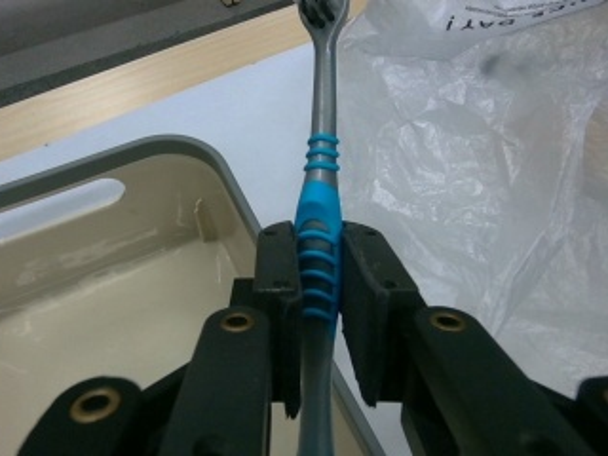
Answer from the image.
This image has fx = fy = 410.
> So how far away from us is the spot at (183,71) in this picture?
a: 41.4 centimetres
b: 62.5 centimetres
a
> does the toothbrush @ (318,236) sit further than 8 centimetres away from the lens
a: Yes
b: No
a
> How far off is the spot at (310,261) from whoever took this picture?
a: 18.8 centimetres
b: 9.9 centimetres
b
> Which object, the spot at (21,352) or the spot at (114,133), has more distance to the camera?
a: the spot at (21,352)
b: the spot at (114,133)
b
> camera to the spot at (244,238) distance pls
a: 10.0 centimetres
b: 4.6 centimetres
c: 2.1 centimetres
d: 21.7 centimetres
d
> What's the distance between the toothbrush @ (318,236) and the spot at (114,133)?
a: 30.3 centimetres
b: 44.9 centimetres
a
